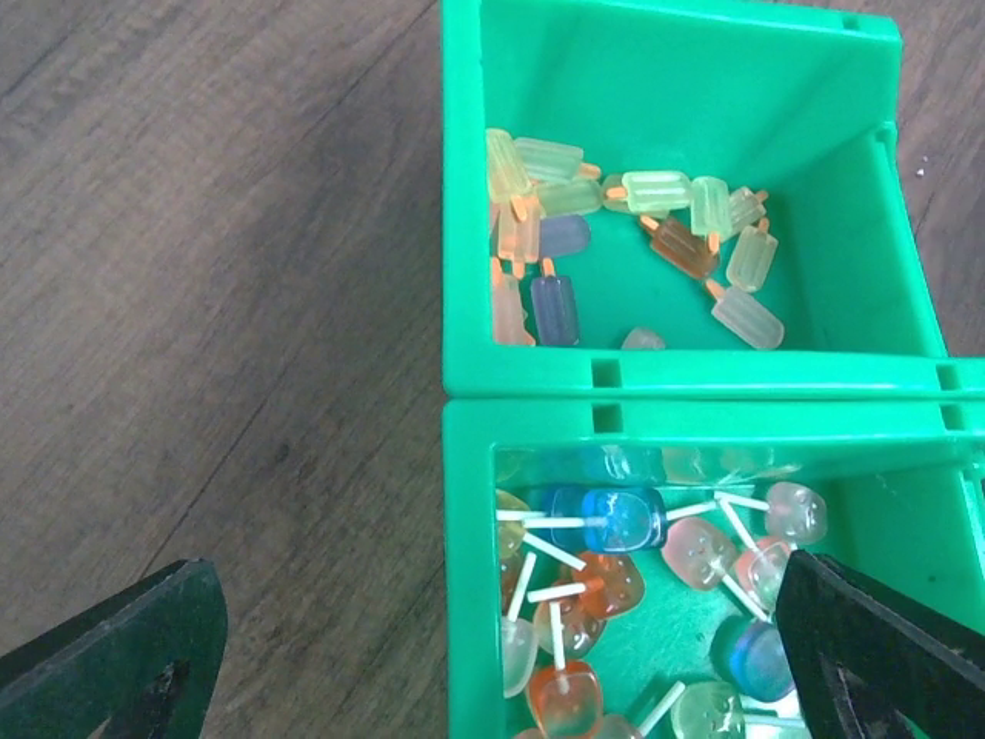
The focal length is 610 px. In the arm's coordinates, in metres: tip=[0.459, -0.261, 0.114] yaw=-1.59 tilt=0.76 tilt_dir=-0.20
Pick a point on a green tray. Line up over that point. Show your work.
Green tray: pixel (761, 96)
Going straight down, the gripper lands at: (483, 590)
Gap right in the image ≈ 0.099 m
Gap up in the image ≈ 0.156 m
Image right, in the arm's axes = (cos(yaw), sin(yaw)) = (cos(-1.59), sin(-1.59)) = (-0.019, -1.000)
Image up, in the arm's axes = (-sin(yaw), cos(yaw)) = (1.000, -0.019)
Move = gap right × image right + gap up × image up = 0.099 × (-0.019, -1.000) + 0.156 × (1.000, -0.019) = (0.154, -0.102) m
Goal = tip + move = (0.459, -0.261) + (0.154, -0.102) = (0.613, -0.363) m
Distance to move = √(0.154² + (-0.102)²) = 0.185 m
Lined up already (within 0.02 m)? 0.185 ≥ 0.02, so no
